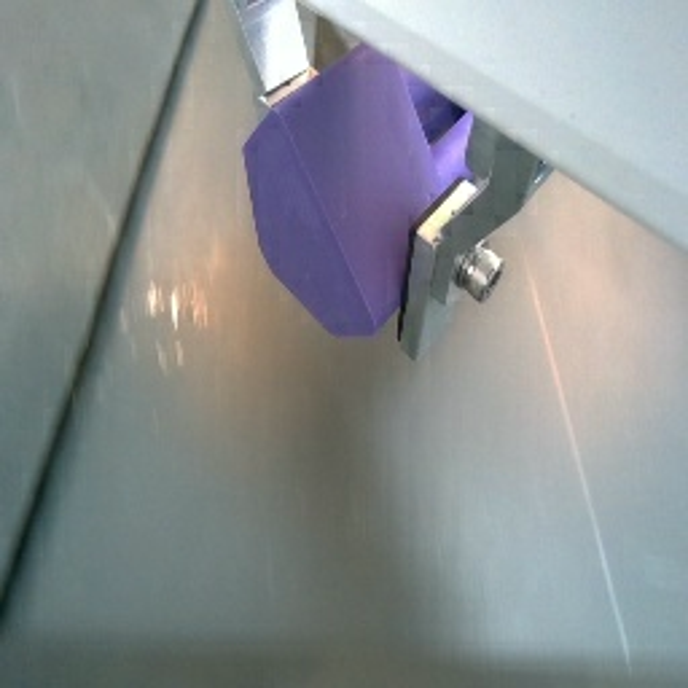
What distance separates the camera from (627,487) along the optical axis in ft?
0.625

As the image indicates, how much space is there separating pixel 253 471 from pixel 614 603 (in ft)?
0.521

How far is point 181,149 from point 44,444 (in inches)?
7.24

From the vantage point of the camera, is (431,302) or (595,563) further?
(595,563)

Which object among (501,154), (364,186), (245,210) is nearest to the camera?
(501,154)

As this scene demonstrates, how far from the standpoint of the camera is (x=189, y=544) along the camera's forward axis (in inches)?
7.24

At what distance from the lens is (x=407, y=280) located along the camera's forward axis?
0.123 m

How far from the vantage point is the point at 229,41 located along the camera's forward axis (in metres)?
0.375

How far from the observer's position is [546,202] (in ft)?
0.899

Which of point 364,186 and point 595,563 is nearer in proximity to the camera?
point 364,186

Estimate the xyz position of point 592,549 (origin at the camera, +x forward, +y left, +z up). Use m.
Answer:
(0.179, -0.111, -0.067)

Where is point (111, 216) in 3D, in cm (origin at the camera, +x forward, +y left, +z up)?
(25.5, 13.8, 5.9)

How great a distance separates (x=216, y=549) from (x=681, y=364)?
24.4cm

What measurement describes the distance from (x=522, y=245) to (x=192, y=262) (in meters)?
0.204

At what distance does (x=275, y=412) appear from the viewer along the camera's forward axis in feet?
0.694

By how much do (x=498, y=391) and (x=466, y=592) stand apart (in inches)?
3.06

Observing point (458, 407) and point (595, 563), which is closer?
point (595, 563)

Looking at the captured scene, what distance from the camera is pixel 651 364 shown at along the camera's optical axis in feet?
0.717

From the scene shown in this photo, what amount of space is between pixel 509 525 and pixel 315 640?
9.1 centimetres

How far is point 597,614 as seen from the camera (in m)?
0.168

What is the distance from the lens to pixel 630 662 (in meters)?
0.161

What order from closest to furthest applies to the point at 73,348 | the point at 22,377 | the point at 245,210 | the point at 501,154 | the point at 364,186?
1. the point at 501,154
2. the point at 364,186
3. the point at 22,377
4. the point at 73,348
5. the point at 245,210

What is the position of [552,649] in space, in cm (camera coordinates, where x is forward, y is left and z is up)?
(16.3, -8.5, -9.0)
